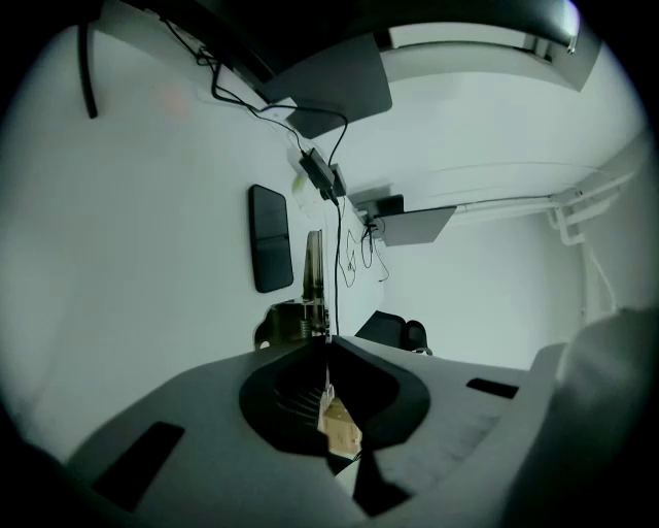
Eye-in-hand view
> Tell me the distance from the viewpoint to pixel (285, 174). (in millimeters)
288
> Distance of pixel (201, 195) from the lens? (in millimeters)
142
> Tell me the distance from the viewpoint to pixel (330, 190). (in millimeters)
361
> At what distance from the camera does pixel (434, 237) appear? (in millimeters)
911
> Compared with pixel (231, 230), is pixel (263, 143) farther from the camera? Answer yes or no.
yes
> In three-dimensional space, how far apart are pixel (426, 252) and pixel (201, 195)? (in millimeters)
1669
> From this vantage point, how far off is pixel (426, 252)? (in millimeters)
1378
